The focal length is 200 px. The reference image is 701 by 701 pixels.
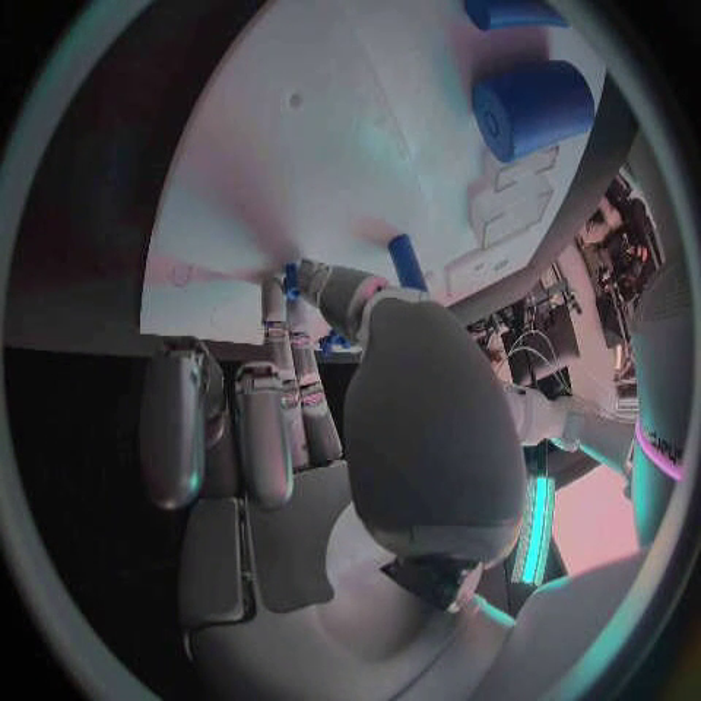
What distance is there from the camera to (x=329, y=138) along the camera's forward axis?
0.06 m

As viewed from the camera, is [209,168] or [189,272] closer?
[209,168]

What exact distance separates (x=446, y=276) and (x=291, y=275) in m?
0.18

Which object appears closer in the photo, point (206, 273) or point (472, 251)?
point (206, 273)

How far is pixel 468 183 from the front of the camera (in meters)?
0.10

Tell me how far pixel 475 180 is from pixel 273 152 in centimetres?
12.3

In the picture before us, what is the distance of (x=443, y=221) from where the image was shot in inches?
5.01

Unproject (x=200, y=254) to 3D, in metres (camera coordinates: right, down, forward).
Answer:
(-0.081, -0.042, 0.087)

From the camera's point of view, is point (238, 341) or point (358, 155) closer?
point (358, 155)

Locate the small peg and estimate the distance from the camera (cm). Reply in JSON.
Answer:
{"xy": [408, 262], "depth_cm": 11.8}

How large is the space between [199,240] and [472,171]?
16.3 centimetres

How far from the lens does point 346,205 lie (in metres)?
0.10

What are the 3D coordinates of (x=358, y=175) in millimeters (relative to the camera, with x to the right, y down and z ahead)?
(6, -68, 82)

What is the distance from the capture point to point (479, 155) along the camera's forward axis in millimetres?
78

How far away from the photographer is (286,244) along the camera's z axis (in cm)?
10.6

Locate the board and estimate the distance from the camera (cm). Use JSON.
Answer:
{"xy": [292, 146], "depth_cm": 6.3}

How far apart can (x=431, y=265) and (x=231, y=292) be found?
18.6cm

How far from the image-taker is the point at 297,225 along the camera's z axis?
0.320 feet

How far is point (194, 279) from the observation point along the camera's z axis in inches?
4.27
